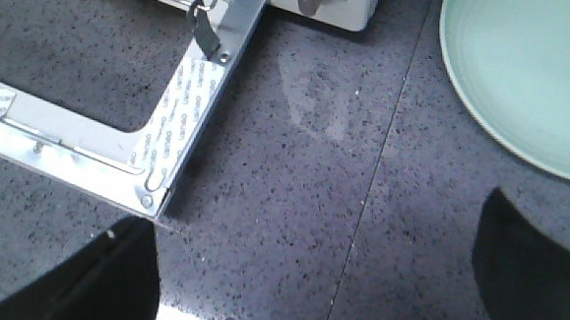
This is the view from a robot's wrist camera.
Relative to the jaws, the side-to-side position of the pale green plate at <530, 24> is 154 millimeters to the right.
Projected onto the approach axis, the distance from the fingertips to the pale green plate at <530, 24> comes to 246 millimeters.
